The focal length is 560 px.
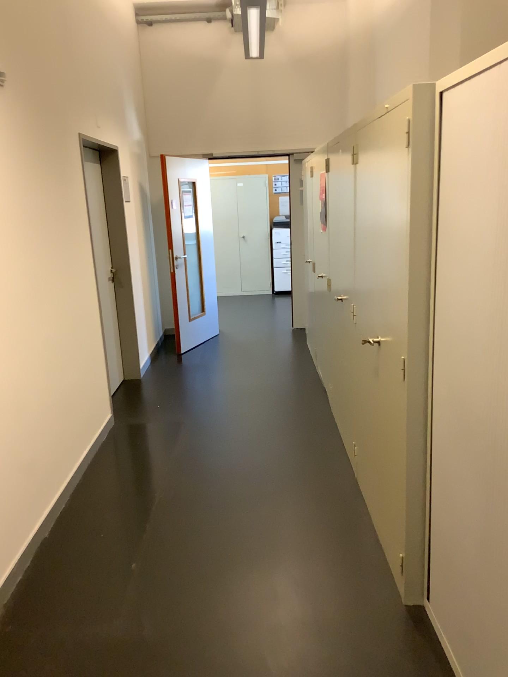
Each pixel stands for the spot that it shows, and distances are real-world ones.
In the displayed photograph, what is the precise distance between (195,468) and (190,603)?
1178mm

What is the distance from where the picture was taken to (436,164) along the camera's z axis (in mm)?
1702

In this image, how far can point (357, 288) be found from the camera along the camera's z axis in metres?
2.83

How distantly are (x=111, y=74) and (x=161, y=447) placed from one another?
300cm

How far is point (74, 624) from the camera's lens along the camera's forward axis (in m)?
2.18

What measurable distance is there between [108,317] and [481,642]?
3.50 meters

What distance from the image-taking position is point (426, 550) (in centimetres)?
211

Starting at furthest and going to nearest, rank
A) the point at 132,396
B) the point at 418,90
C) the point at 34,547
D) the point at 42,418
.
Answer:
the point at 132,396, the point at 42,418, the point at 34,547, the point at 418,90

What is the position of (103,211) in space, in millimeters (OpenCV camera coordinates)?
(-1221, -975, 4574)

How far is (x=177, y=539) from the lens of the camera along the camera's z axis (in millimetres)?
2697

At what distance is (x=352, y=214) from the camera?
113 inches

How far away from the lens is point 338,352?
140 inches

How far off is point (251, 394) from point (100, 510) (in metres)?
1.89

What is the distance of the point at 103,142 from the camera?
4172 mm

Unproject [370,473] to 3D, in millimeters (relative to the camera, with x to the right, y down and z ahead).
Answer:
(544, 659, 2596)

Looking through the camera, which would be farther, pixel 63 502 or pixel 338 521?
pixel 63 502

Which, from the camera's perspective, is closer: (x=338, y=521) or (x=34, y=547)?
(x=34, y=547)

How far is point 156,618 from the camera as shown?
7.17ft

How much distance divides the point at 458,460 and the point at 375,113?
135 centimetres

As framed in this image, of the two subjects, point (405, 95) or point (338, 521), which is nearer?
point (405, 95)

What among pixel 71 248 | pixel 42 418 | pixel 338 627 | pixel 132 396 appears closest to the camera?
pixel 338 627

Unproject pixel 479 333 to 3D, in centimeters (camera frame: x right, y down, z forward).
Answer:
(61, 1, 150)

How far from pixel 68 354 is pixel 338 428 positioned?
1754 millimetres
